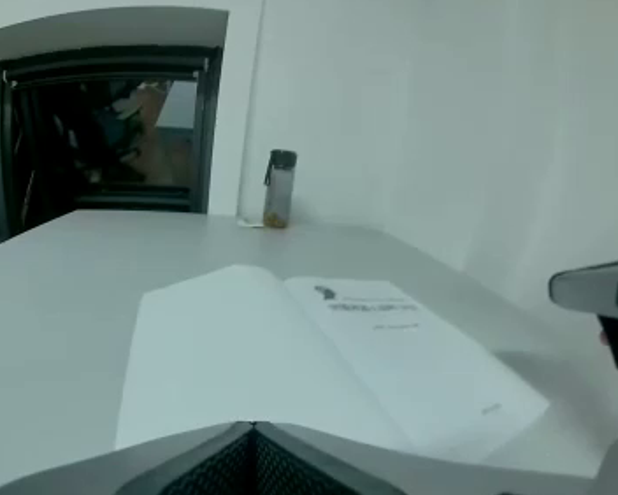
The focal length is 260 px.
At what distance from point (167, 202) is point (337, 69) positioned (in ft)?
3.440

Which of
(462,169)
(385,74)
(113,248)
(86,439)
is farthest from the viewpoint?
(385,74)

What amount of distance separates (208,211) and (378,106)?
64.1 cm

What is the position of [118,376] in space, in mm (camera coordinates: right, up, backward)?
(-129, -86, -137)

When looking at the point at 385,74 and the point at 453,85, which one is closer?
the point at 453,85

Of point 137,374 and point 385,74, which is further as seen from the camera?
point 385,74

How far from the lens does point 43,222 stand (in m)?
0.950

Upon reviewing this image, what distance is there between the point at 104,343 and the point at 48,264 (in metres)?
0.240

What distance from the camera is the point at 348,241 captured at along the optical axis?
0.692 m

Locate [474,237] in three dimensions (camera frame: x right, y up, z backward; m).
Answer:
(0.404, 0.034, -0.632)

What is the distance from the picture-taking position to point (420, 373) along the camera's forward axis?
8.18 inches

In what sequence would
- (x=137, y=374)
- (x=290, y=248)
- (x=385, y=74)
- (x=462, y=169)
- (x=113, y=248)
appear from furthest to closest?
(x=385, y=74) > (x=462, y=169) > (x=290, y=248) > (x=113, y=248) > (x=137, y=374)

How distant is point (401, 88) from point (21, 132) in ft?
4.987

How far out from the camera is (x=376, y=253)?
62.1 centimetres

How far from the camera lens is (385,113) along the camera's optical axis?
0.873 meters

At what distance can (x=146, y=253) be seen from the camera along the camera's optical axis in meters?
0.372

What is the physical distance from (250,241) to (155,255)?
201 millimetres

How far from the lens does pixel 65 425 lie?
8.8cm

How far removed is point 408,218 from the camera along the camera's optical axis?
0.857 metres

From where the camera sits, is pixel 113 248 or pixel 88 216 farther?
pixel 88 216

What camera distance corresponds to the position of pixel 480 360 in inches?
9.61

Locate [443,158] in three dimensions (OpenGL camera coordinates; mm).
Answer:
(380, 254, -744)

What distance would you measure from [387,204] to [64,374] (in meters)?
0.975
